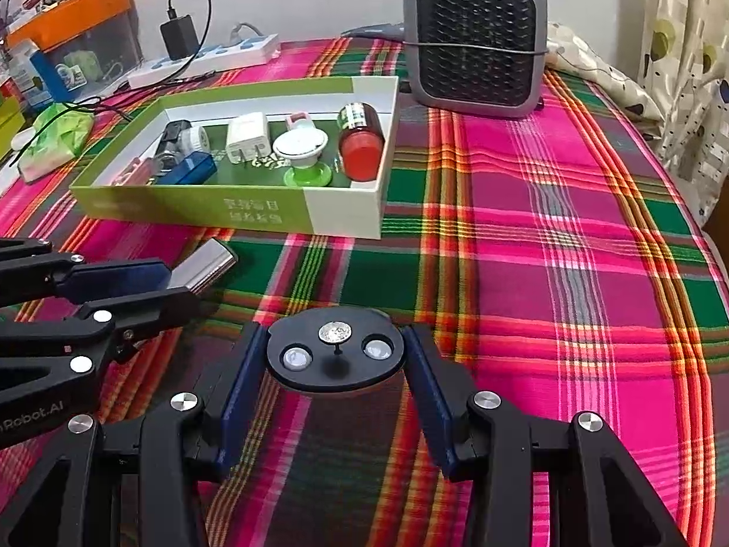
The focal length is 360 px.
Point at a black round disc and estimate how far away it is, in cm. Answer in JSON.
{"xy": [341, 364], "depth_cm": 10.3}
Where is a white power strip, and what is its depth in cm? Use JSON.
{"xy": [260, 49], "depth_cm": 43.0}
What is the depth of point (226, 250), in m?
0.169
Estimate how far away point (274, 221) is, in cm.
20.3
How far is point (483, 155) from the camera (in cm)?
23.5
